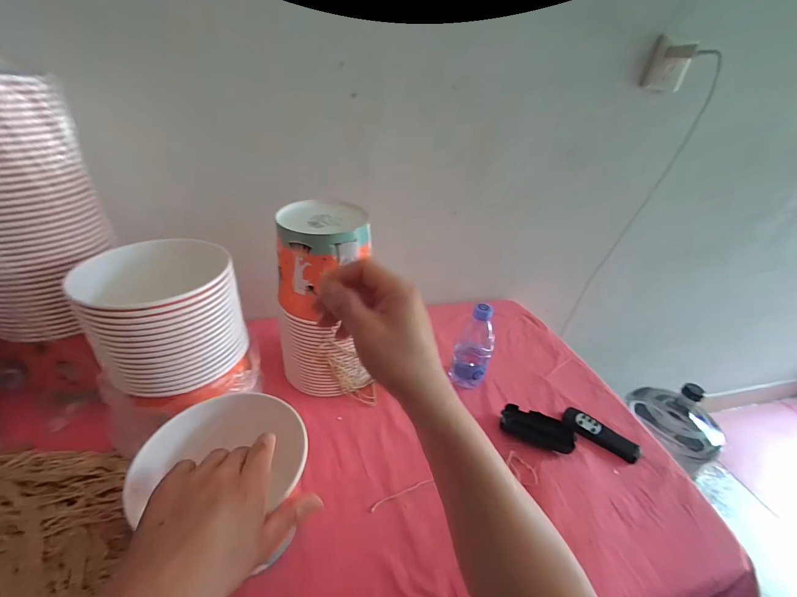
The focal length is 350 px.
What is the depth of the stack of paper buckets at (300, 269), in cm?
55.6
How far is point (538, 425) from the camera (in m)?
0.547
